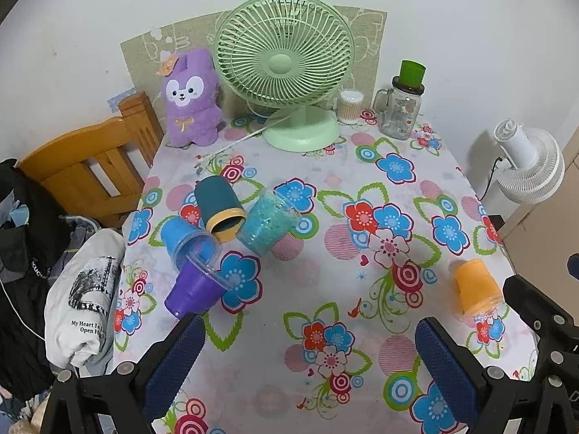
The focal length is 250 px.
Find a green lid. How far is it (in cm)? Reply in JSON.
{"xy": [412, 73], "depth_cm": 40.0}
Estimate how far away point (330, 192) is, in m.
0.45
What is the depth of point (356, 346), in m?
0.32
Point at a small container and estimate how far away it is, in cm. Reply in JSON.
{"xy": [272, 216], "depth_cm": 34.7}
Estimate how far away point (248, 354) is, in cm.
30.9
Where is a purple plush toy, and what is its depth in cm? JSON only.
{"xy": [190, 87], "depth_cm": 41.4}
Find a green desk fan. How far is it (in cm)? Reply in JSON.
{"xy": [284, 48], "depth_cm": 27.7}
